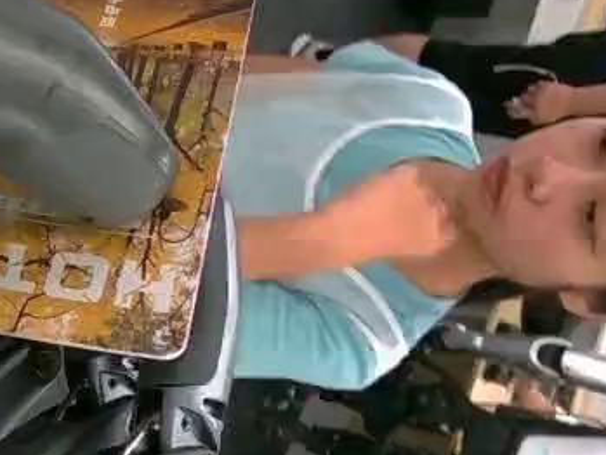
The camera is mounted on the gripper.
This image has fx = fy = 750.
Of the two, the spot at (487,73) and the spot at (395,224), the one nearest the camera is the spot at (395,224).
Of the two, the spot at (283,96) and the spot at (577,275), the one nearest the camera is the spot at (577,275).
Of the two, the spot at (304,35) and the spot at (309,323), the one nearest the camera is the spot at (309,323).
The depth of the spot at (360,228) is 733 millimetres.
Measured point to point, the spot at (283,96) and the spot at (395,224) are 215 millimetres apart.
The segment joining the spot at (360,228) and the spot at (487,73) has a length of 1530 millimetres.
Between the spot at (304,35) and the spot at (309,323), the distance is 1851 millimetres.
